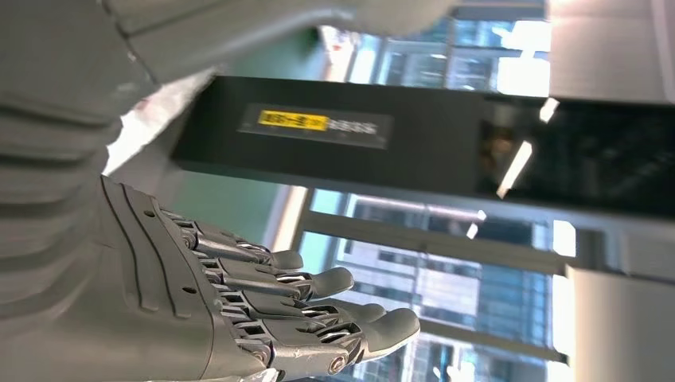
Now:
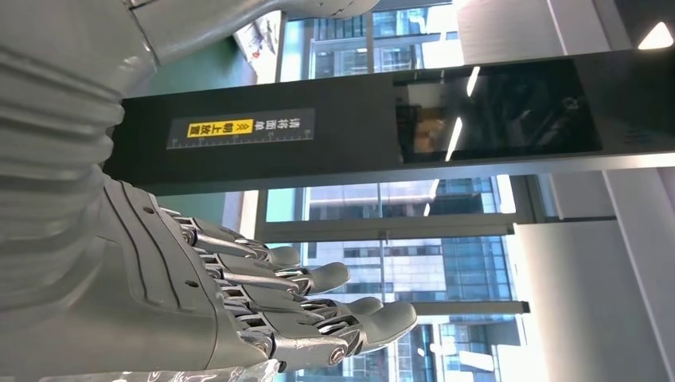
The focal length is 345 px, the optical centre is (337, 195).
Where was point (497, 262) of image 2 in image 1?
[537, 299]
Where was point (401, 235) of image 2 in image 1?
[441, 252]
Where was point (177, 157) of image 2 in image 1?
[246, 141]
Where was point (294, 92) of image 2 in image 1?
[376, 96]
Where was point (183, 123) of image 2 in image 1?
[257, 109]
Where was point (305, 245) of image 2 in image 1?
[342, 240]
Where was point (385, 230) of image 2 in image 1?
[426, 243]
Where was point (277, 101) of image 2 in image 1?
[356, 102]
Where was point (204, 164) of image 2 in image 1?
[271, 153]
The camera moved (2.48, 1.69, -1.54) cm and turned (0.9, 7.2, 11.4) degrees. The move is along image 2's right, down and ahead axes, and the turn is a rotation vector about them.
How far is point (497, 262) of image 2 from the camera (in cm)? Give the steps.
In image 1: (537, 299)
Lens distortion: small
With the camera's turn undone = (537, 299) rotated by (-0.9, -7.2, -11.4) degrees = (499, 263)
Disparity in x = 499 − 497 = 2 px, too small to triangulate
Depth by eye ≈ 221.1 cm
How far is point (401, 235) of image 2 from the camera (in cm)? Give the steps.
In image 1: (441, 252)
Lens distortion: small
With the camera's turn undone = (441, 252) rotated by (-0.9, -7.2, -11.4) degrees = (405, 239)
Disparity in x = 405 − 401 = 4 px, too small to triangulate
Depth by eye ≈ 234.1 cm
